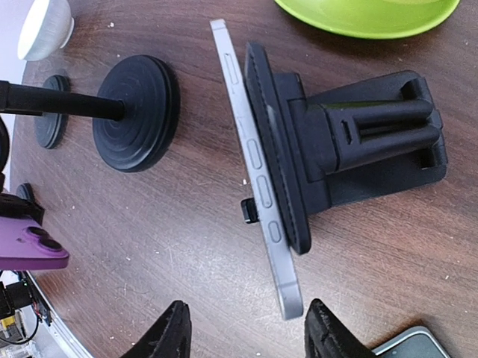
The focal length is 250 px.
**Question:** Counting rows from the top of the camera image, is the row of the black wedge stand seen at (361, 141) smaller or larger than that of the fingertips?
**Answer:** smaller

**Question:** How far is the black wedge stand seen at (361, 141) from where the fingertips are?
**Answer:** roughly 3 in

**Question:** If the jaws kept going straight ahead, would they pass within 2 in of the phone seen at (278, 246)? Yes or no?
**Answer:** yes

